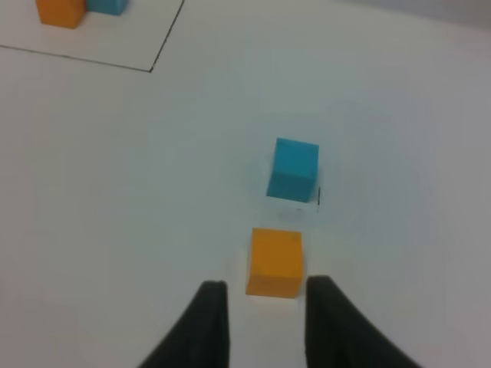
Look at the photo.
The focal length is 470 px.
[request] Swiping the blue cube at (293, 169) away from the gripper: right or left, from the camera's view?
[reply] right
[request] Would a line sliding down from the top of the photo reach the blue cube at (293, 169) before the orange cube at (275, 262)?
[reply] yes
